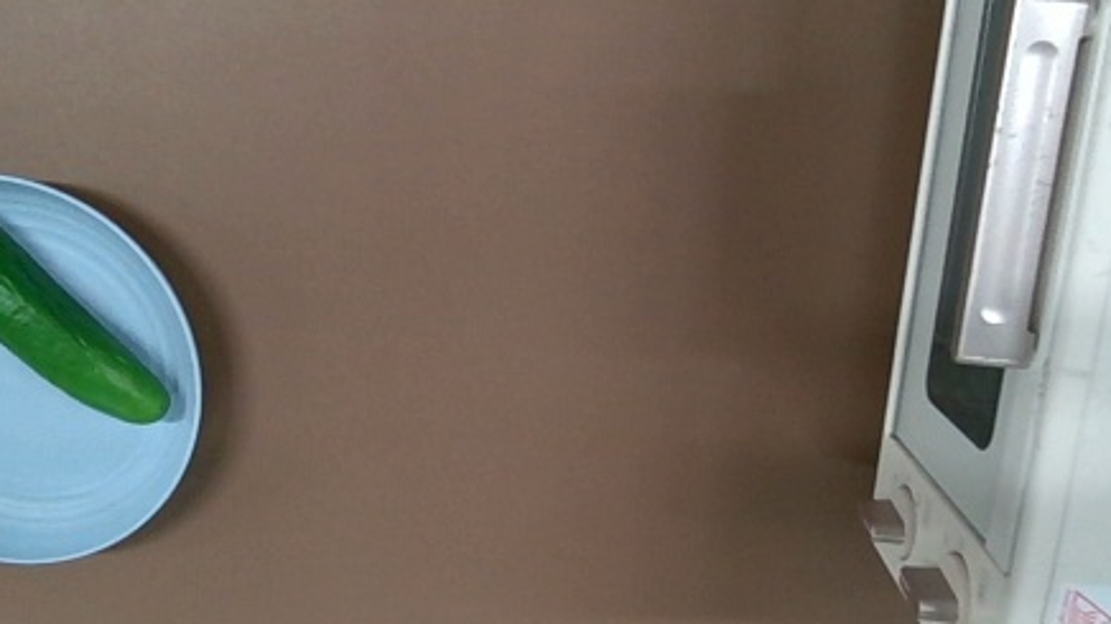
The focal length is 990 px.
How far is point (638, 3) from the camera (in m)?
0.515
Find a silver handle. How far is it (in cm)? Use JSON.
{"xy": [1015, 174], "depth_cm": 34.4}
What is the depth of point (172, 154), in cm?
53.4
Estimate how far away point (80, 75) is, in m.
0.525
